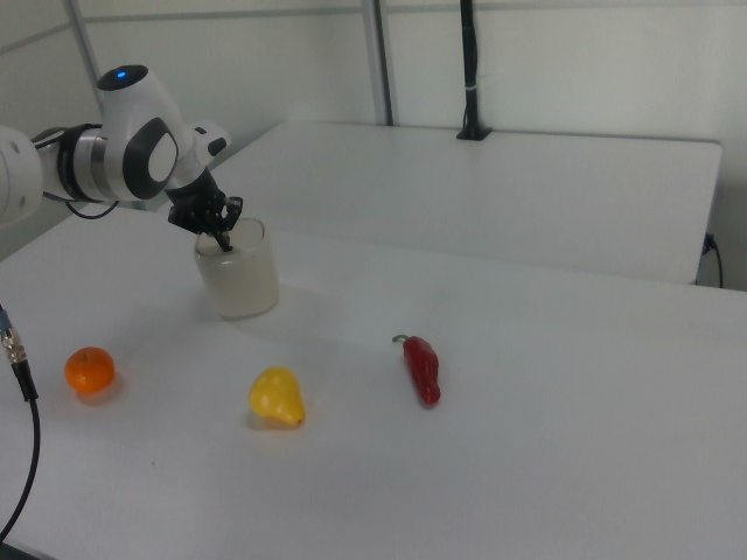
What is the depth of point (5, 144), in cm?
69.9
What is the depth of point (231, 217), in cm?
115.2
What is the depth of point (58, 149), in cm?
92.6
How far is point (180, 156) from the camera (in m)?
1.018
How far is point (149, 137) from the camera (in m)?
0.925
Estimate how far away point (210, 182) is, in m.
1.098
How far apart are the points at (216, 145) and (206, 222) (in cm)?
15.1
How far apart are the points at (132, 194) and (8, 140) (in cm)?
22.7
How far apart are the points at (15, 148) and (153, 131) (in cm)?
24.3
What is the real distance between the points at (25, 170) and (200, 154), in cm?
35.2
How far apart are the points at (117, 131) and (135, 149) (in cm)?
3.5
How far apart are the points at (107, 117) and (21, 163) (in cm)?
23.0
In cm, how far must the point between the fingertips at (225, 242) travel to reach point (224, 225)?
5.3
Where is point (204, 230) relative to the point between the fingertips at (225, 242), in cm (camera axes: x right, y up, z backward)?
-2.6, 1.7, 4.4
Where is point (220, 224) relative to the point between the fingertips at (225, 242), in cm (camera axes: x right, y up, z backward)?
0.2, 2.6, 5.5
